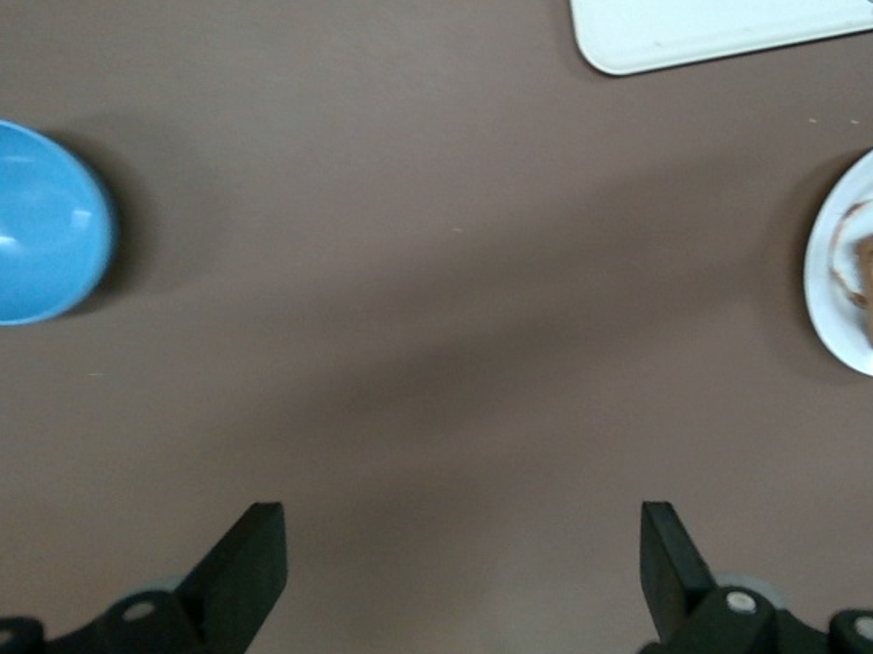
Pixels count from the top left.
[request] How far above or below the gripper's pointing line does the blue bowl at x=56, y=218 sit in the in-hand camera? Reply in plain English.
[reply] In the eye-in-hand camera, the up/down gap between the gripper's aim and the blue bowl is 8.8 cm up.
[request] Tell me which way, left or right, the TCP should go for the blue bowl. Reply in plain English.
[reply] Measured against the claw, the blue bowl lies left.
